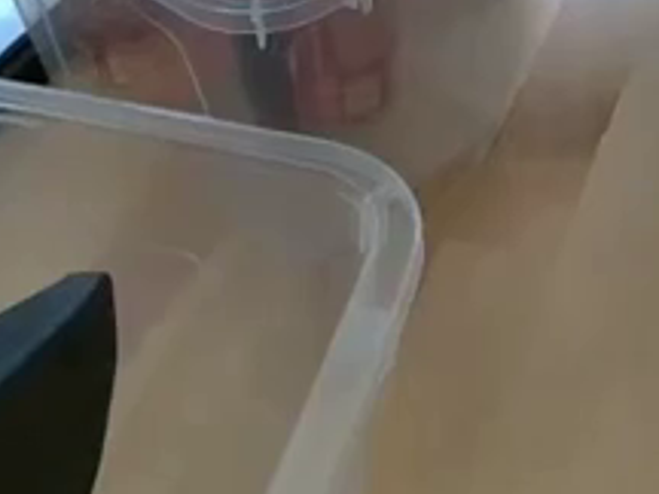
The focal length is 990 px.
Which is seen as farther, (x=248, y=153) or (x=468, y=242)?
(x=468, y=242)

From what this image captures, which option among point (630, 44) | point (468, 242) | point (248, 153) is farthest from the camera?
point (630, 44)

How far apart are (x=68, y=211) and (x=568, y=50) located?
27.0 cm

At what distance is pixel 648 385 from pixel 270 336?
0.478 ft

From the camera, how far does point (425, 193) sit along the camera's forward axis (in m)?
0.453

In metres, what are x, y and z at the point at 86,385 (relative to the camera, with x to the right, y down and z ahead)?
(-0.023, 0.013, 0.096)

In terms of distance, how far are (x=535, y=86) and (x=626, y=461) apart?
211 millimetres

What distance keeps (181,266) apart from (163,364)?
0.052m

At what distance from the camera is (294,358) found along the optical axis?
0.395m

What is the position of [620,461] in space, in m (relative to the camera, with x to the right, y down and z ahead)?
(0.101, 0.074, 0.356)

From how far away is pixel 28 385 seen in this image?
82 mm

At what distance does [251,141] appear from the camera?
0.262 m

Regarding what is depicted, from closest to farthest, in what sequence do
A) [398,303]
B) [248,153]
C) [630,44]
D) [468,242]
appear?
[398,303] → [248,153] → [468,242] → [630,44]

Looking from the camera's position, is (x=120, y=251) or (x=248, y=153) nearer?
(x=248, y=153)

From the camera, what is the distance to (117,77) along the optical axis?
1.519 feet

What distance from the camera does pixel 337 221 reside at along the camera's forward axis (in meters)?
0.262

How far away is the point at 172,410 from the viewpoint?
38.2 cm

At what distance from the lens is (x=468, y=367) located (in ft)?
1.269

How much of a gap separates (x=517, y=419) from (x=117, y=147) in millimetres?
180

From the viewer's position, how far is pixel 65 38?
47.0cm

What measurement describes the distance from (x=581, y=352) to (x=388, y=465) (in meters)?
0.088

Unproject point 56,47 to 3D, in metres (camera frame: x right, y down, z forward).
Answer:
(-0.138, -0.100, 0.485)
